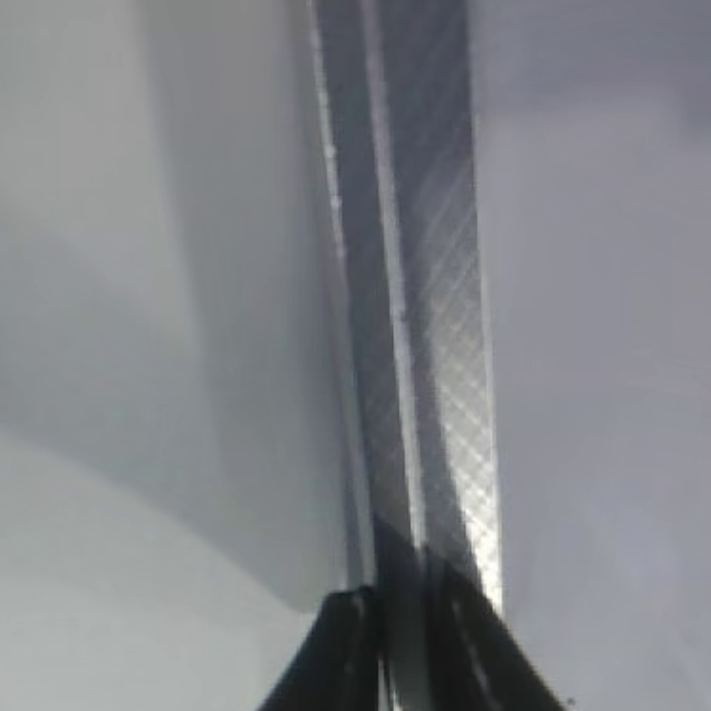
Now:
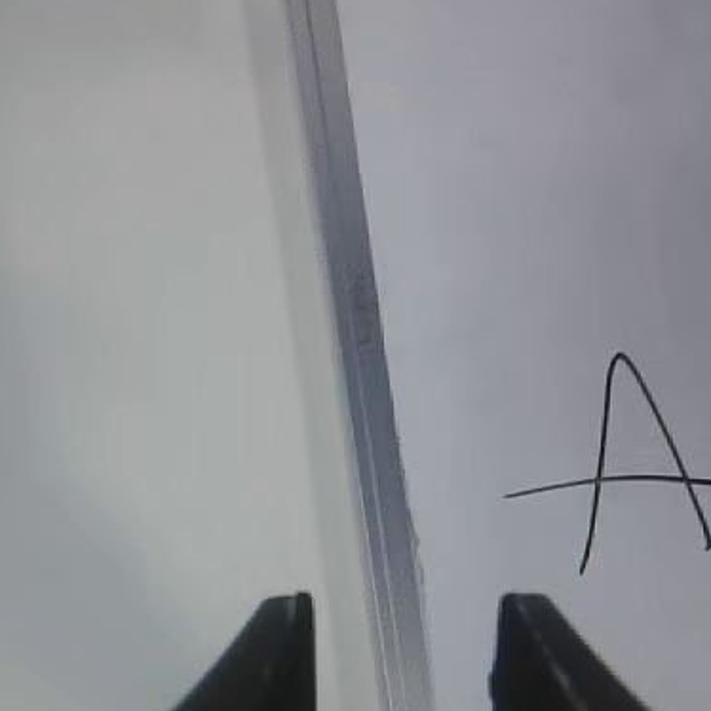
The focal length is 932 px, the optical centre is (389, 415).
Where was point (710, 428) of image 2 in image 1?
out of view
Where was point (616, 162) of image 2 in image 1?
out of view
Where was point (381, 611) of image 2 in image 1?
out of view
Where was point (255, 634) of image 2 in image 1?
on the gripper
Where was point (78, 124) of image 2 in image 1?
out of view
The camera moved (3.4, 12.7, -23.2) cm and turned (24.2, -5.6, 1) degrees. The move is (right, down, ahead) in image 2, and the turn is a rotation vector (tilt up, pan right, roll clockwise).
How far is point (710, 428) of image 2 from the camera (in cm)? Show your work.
In image 1: out of view, so can't triangulate
Depth ≈ 38.9 cm
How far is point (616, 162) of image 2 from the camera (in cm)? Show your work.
In image 1: out of view, so can't triangulate
Depth ≈ 38.8 cm
